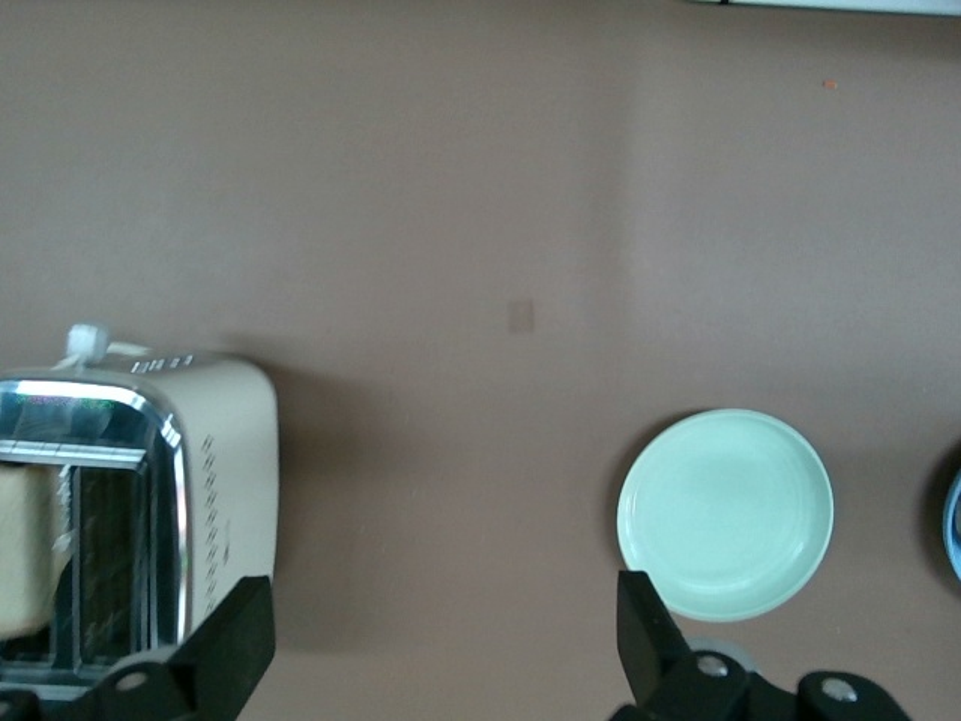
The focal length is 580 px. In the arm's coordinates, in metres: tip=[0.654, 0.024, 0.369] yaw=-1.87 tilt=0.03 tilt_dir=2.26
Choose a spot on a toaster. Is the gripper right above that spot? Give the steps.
Toaster: pixel (152, 446)
Going straight down, the gripper lands at: (482, 386)
Error right in the picture ≈ -0.203 m
Error up in the picture ≈ -0.007 m
Picture right, in the arm's axes = (cos(yaw), sin(yaw)) = (cos(-1.87), sin(-1.87)) = (-0.295, -0.956)
Picture up, in the arm's axes = (-sin(yaw), cos(yaw)) = (0.956, -0.295)
Move = error right * picture right + error up * picture up = -0.203 * (-0.295, -0.956) + (-0.007) * (0.956, -0.295) = (0.053, 0.196) m
New position = tip + move = (0.654, 0.024) + (0.053, 0.196) = (0.707, 0.220) m
Distance to move = sqrt(0.053^2 + 0.196^2) = 0.203 m
Lined up (within 0.02 m)? 0.203 >= 0.02, so no
